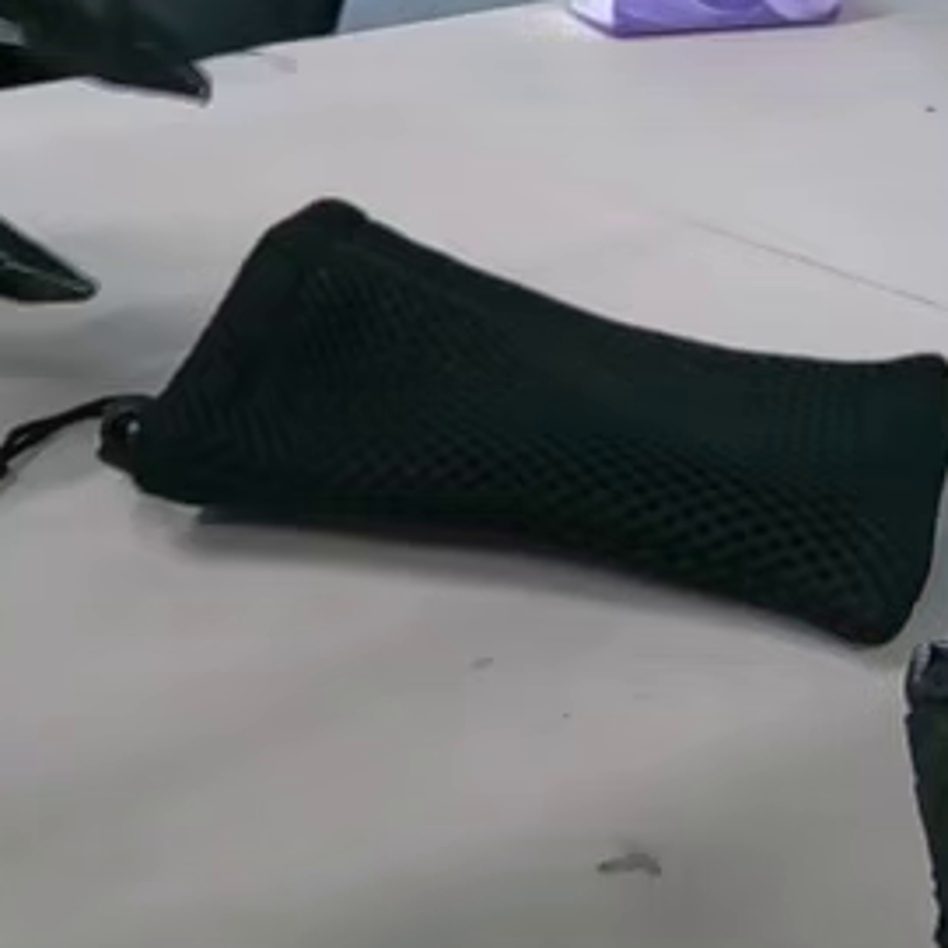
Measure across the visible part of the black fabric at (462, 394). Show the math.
True span ≈ 14.4 cm
Edge pixels: (199, 340), (939, 492)
Span in pixels = √((939 − 199)² + (492 − 340)²) = 755 px
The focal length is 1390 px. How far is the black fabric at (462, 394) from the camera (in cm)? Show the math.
Distance = focal length × true span ÷ span in pixels = 1390 × 14.4 ÷ 755 = 26.5 cm
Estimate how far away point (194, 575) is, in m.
0.272
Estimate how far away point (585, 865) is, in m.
0.192
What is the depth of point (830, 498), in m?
0.248
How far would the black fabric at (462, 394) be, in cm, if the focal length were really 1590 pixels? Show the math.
Distance = focal length × true span ÷ span in pixels = 1590 × 14.4 ÷ 755 = 30.3 cm
